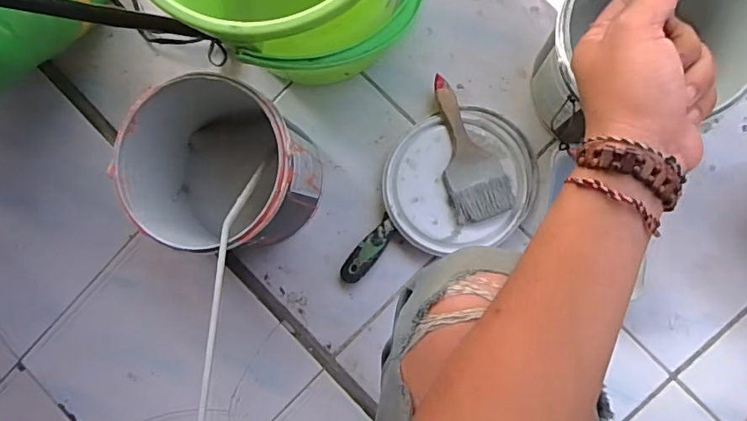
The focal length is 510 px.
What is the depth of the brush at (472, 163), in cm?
60.7
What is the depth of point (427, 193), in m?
0.610
